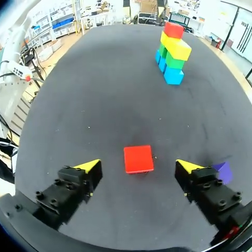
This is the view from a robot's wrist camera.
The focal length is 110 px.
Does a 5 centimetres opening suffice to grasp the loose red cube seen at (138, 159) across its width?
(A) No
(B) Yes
B
